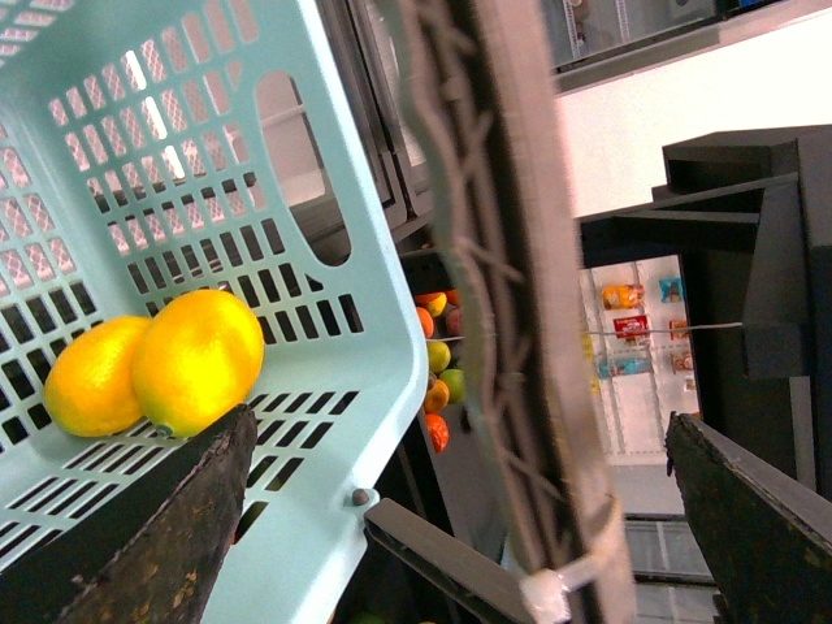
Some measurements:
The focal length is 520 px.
Not the length, the width: how wide is the lemon at (91, 399) (m)? Round it. Leave out the unit. 0.04
If I'm looking through this camera, how far away is the lemon at (91, 399) (m)? Round it. Leave out the unit. 0.28
How long is the lemon at (91, 399) at its longest point (m)? Round it. Leave out the unit. 0.06
